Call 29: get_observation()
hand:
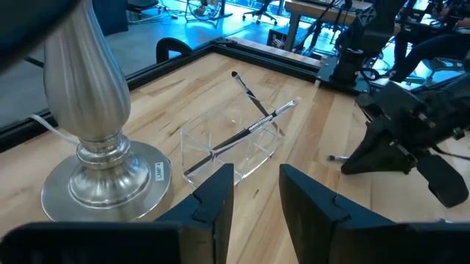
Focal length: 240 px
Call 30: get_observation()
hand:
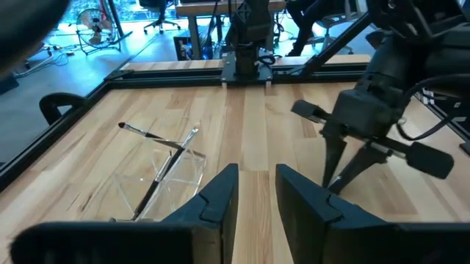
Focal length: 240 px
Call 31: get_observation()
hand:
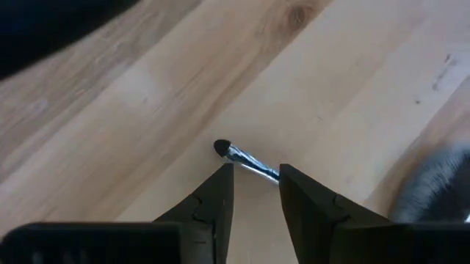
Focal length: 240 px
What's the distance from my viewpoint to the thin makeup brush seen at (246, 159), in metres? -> around 0.118 metres
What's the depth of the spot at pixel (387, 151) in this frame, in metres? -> around 0.133 metres
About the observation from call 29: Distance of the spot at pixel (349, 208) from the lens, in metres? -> around 0.065 metres
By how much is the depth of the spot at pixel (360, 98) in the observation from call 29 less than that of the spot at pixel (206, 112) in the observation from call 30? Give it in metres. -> 0.196 metres
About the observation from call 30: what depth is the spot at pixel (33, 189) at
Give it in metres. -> around 0.360 metres
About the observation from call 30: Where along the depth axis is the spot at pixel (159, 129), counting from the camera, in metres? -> around 0.466 metres
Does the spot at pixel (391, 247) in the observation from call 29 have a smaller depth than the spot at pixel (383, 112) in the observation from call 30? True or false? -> true
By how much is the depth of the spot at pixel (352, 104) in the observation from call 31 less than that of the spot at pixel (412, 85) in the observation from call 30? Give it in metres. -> 0.120 metres
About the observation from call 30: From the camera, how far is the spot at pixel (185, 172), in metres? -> around 0.367 metres
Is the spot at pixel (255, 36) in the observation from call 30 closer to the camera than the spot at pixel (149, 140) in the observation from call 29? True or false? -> false
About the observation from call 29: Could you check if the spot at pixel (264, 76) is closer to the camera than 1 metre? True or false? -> true
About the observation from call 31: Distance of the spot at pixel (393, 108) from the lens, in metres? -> around 0.134 metres
